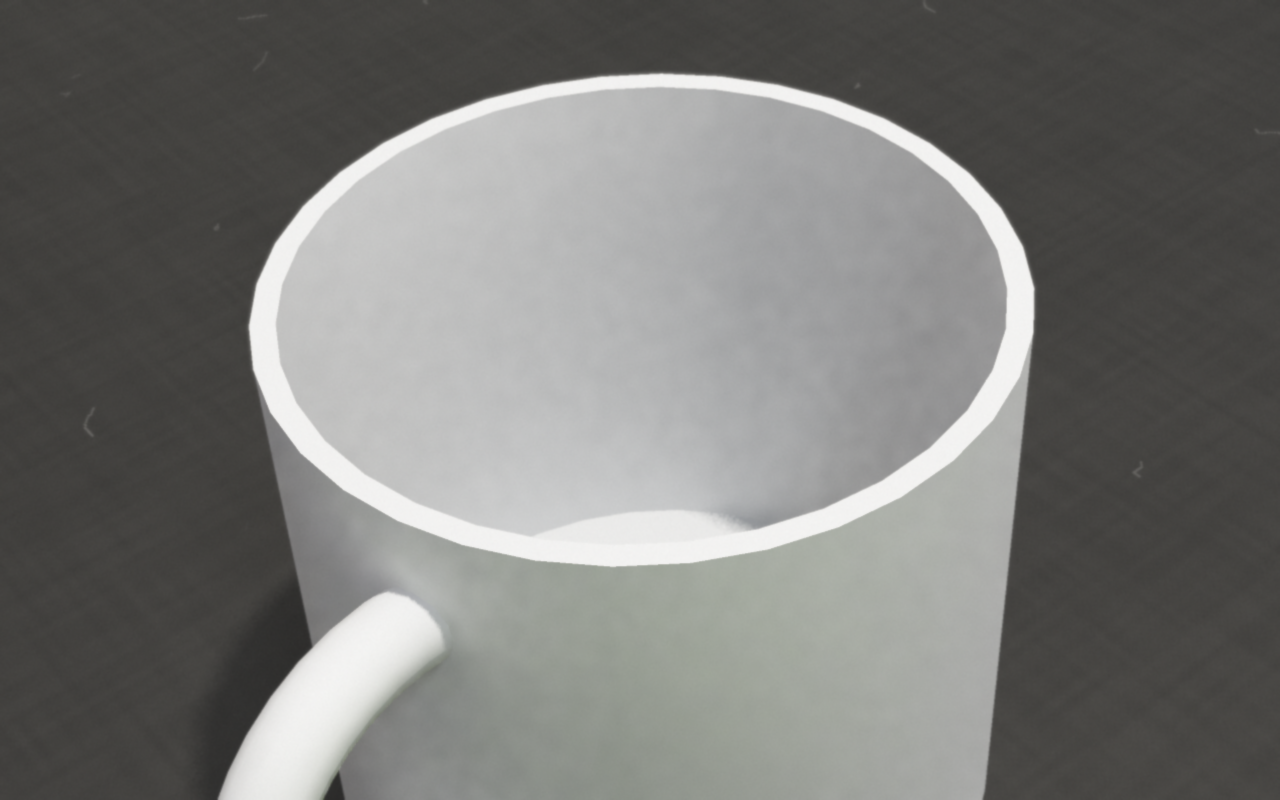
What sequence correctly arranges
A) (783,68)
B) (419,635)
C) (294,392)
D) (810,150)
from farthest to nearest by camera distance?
(783,68), (810,150), (294,392), (419,635)

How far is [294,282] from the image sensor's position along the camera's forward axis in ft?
0.836

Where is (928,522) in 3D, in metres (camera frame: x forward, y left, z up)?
(0.225, -0.031, -0.013)

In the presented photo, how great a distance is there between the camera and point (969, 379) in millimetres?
270

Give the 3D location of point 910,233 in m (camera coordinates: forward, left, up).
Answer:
(0.273, -0.035, 0.022)

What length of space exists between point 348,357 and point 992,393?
89mm

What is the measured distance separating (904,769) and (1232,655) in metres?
0.080

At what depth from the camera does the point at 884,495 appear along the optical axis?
219 mm

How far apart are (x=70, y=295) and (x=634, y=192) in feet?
0.460

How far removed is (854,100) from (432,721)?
217 millimetres

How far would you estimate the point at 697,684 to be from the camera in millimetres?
225

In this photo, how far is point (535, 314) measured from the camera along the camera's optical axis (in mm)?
300

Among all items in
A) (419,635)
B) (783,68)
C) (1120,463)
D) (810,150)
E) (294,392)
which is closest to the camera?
(419,635)

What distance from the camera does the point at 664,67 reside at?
17.09 inches

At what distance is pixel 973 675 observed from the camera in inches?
10.10

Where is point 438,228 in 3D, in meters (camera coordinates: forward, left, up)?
(0.282, 0.027, 0.023)

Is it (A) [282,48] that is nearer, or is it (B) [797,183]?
(B) [797,183]

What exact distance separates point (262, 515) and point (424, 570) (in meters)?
0.123

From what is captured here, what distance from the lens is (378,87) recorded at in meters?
0.433

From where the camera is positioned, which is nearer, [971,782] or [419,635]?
[419,635]

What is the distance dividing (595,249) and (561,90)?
0.026m

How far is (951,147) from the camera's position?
1.340 ft

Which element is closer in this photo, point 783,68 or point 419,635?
point 419,635
